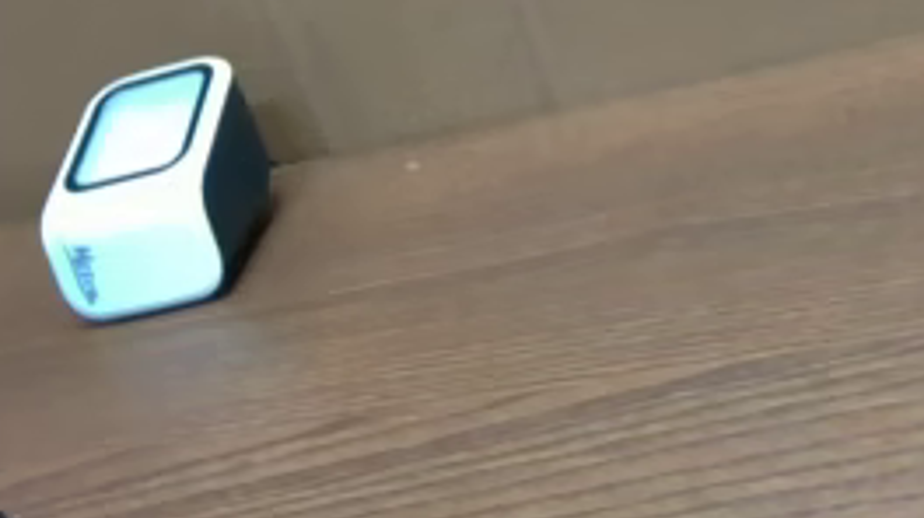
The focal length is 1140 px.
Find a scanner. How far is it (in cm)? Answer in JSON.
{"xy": [159, 194], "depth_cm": 55.0}
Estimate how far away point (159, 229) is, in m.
0.549
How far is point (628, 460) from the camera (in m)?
0.377
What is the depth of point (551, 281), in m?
0.490
